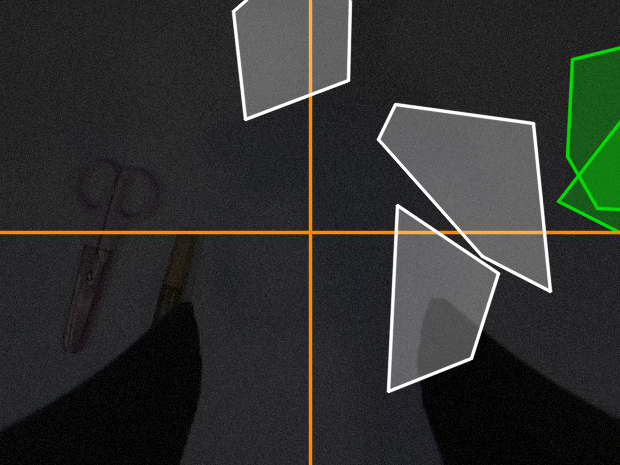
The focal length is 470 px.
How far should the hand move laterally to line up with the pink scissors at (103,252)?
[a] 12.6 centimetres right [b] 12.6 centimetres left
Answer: b
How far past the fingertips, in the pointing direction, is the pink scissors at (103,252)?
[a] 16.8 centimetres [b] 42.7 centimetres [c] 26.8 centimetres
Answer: a
